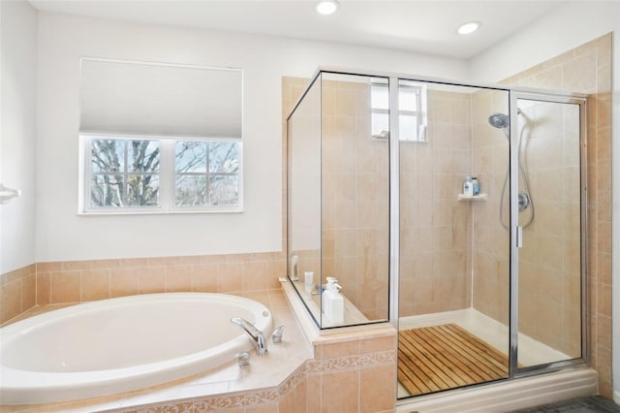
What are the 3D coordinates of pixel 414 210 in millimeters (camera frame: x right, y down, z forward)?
(643, 27, 1794)

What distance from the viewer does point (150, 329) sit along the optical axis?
1987 mm

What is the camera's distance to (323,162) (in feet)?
5.23

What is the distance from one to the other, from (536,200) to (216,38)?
260 centimetres

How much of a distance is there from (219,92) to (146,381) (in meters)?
1.96

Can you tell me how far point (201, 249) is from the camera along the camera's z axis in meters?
2.29

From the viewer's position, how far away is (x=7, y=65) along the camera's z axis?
5.82 ft

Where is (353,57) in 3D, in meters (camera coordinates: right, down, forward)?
(0.38, -1.31, 2.55)

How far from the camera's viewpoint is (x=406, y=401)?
1572 millimetres

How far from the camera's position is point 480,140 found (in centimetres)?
187

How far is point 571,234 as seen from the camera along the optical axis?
1.93 meters

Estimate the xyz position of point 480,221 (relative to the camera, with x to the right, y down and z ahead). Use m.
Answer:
(1.14, 0.10, 1.94)

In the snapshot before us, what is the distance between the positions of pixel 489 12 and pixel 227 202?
2409 mm

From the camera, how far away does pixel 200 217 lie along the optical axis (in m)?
2.29

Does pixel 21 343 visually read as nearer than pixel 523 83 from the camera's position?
Yes

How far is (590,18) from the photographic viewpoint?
1842 mm

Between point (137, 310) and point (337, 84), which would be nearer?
point (337, 84)

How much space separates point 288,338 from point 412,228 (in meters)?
0.97

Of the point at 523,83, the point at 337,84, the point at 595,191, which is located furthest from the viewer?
the point at 523,83

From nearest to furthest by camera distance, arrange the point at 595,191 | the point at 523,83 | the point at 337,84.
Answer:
the point at 337,84 < the point at 595,191 < the point at 523,83

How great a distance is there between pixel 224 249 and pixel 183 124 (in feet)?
3.34

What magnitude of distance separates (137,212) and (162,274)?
19.9 inches
